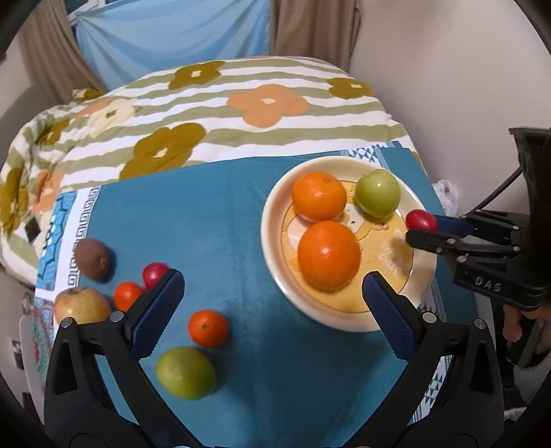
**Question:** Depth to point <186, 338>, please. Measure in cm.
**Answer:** Somewhere near 16.8 cm.

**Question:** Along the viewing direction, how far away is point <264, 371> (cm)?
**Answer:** About 15.3 cm from the camera.

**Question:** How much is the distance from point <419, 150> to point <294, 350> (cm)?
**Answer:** roughly 95.6 cm

